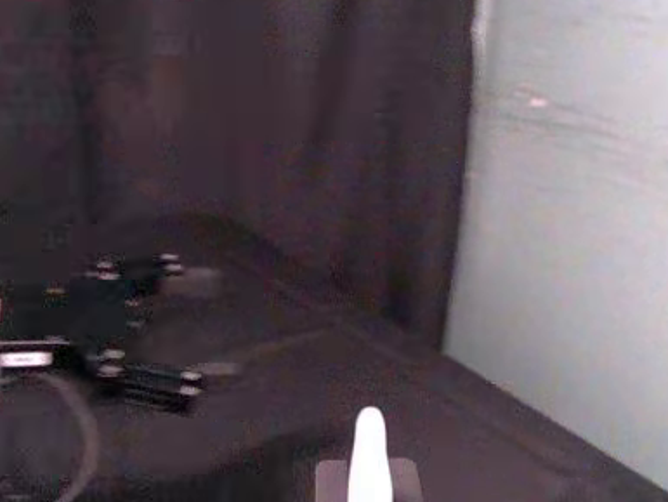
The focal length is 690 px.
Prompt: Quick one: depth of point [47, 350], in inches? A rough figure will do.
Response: Roughly 14 in.

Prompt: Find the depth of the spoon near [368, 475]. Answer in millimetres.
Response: Its depth is about 139 mm.

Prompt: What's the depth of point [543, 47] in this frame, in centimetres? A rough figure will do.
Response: Its depth is about 79 cm.

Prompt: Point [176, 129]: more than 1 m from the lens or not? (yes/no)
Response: no

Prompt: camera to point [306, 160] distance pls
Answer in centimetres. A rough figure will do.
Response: Roughly 87 cm from the viewpoint.

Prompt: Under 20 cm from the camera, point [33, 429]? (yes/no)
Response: no

